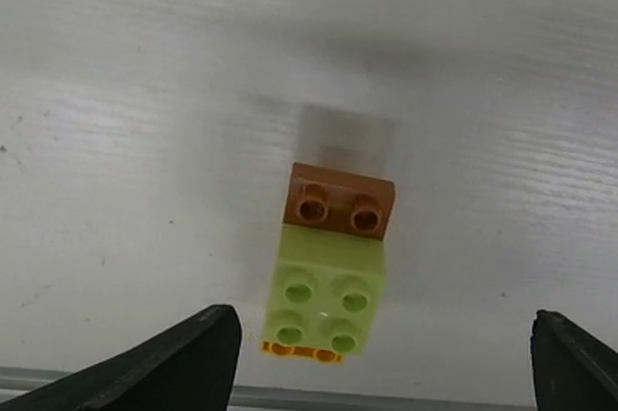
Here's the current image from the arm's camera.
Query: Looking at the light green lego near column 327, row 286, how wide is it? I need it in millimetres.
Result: 31 mm
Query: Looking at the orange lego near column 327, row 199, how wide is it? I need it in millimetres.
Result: 18 mm
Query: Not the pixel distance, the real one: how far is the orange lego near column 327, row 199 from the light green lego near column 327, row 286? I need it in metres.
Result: 0.026 m
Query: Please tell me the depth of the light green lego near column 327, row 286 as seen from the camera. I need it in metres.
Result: 0.176 m
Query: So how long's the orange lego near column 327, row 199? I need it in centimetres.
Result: 3.1 cm
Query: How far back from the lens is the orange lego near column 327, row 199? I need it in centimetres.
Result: 18.1 cm
